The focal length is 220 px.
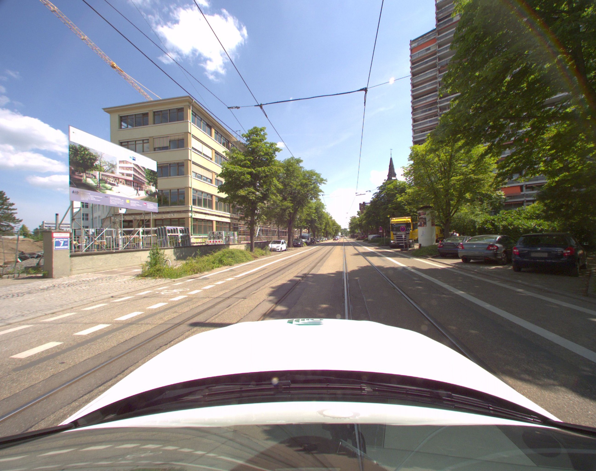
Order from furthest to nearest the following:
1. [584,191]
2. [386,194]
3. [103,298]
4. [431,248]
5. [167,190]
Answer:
[386,194]
[167,190]
[431,248]
[584,191]
[103,298]

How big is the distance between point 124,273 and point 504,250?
60.5 ft

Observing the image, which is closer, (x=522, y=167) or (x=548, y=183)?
(x=522, y=167)

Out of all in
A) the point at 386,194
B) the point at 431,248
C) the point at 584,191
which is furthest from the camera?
the point at 386,194

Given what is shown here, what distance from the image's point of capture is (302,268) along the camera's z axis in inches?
437

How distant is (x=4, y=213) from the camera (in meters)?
60.5

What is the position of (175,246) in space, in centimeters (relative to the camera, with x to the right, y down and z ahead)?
(-1034, 100, 1813)

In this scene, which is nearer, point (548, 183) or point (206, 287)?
point (206, 287)

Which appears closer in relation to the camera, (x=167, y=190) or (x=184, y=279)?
(x=184, y=279)

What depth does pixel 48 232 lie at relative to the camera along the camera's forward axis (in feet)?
30.3

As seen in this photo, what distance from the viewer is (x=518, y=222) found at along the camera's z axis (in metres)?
17.4

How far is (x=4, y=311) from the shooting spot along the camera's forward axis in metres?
5.45

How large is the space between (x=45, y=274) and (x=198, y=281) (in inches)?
307

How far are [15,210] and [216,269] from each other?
92.5 meters

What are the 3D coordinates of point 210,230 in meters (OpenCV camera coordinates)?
(-15.07, -0.64, 36.83)

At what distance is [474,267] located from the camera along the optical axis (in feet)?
33.6

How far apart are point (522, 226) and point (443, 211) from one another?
16.6 feet

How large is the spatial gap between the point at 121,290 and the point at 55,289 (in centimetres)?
236

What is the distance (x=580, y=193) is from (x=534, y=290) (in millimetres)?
8122

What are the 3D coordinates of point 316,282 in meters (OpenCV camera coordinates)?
(0.51, 1.64, 7.59)

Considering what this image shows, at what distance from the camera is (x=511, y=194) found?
131 ft

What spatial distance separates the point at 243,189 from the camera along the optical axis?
17.6 metres

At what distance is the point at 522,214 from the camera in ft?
62.6
